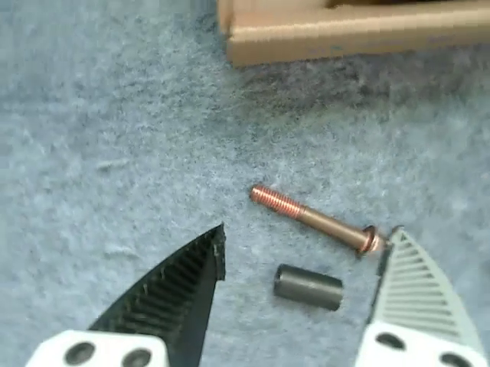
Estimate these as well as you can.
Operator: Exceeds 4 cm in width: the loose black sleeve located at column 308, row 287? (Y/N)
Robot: N
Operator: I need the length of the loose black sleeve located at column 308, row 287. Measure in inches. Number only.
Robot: 1.4
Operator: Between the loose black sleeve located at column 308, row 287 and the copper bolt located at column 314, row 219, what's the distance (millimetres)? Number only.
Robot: 35
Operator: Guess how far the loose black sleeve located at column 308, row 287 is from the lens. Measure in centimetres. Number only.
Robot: 17.8
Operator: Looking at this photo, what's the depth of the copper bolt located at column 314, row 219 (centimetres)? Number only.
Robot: 18.1
